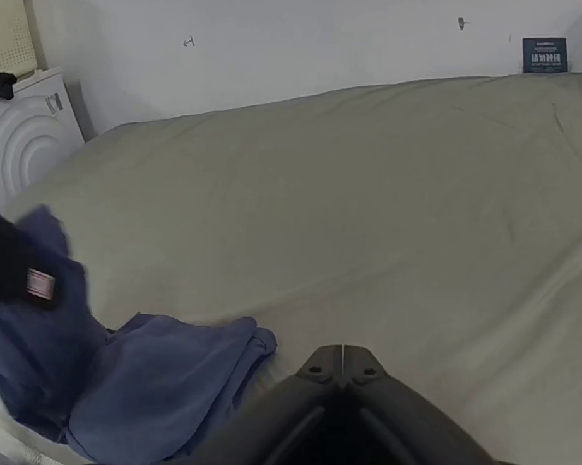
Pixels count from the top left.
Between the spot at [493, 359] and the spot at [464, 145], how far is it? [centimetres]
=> 43.4 centimetres
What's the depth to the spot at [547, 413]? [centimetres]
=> 20.2 centimetres
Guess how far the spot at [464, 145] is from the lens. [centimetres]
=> 57.0 centimetres
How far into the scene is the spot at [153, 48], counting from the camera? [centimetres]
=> 122.2 centimetres
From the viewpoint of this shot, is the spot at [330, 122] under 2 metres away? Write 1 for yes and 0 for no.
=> 1
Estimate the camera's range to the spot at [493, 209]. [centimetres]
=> 41.0 centimetres
